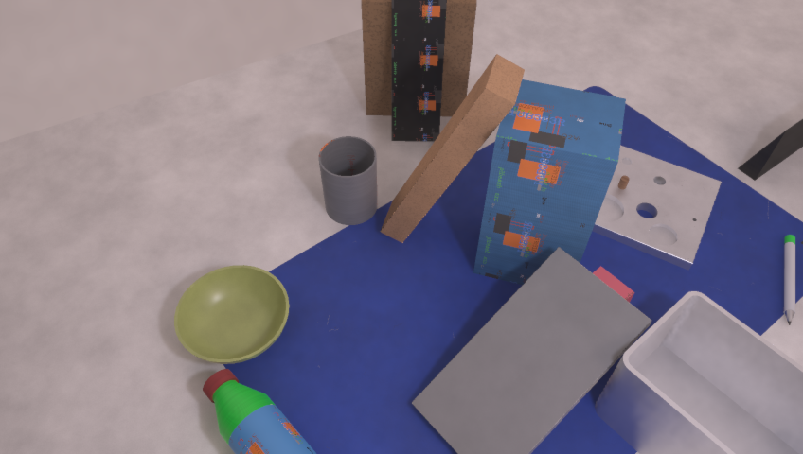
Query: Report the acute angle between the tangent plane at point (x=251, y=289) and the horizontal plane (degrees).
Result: 43
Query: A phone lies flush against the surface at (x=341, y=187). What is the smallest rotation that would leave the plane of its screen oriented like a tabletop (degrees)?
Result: 89
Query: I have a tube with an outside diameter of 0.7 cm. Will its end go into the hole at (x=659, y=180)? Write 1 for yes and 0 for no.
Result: 1
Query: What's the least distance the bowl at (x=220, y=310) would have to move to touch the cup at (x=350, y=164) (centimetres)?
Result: 11.3
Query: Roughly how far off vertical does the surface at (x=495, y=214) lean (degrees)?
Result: 0
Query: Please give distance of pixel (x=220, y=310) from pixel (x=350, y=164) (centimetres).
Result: 22.4
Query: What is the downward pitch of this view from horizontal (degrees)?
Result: 51
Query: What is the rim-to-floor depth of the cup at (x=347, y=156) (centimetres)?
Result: 7.9
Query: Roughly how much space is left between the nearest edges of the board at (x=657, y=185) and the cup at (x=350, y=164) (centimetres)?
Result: 21.6
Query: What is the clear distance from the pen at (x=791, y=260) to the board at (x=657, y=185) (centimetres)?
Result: 8.4
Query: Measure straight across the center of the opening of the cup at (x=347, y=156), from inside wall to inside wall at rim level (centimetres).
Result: 5.9
